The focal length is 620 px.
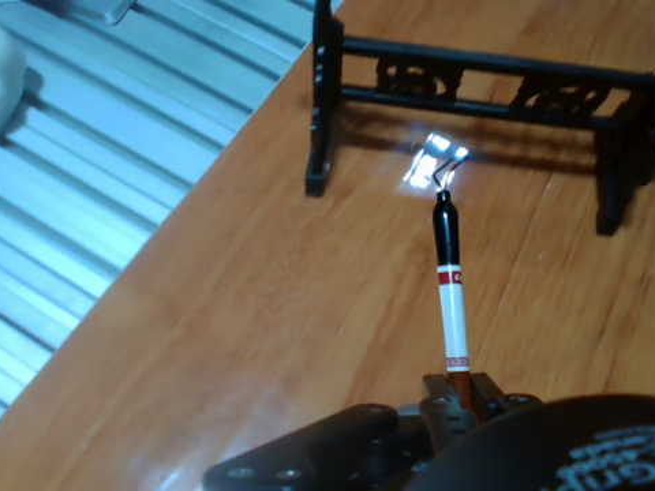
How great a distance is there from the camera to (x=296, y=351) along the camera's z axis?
453mm

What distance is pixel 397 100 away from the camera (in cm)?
46.3

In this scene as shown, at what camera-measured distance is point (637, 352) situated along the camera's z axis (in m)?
0.46

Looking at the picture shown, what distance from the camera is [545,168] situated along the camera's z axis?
525 millimetres

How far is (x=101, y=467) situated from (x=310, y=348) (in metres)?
0.16

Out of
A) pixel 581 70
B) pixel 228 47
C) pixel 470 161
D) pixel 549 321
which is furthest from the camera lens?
pixel 228 47

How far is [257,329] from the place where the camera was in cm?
46.0

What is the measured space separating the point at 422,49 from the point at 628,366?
0.904 ft

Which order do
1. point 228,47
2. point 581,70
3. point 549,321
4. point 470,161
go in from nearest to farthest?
1. point 581,70
2. point 549,321
3. point 470,161
4. point 228,47

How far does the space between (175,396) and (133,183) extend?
183 millimetres

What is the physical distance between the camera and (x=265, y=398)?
0.44 m

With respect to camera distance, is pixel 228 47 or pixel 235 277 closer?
pixel 235 277

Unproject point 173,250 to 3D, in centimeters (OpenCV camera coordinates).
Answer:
(-12.0, 0.4, 48.7)

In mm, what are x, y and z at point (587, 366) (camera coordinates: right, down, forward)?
(193, 89, 450)

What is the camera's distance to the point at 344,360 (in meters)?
0.45

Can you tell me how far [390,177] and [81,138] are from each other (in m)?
0.26

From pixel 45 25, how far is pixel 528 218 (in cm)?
47.2

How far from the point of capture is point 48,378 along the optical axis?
1.455 feet

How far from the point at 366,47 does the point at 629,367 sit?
302 mm

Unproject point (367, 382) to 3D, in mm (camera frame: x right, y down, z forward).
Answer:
(29, 99, 443)

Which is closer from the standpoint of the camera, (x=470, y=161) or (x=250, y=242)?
(x=250, y=242)

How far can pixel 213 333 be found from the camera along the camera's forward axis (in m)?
0.46

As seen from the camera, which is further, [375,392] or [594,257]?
[594,257]
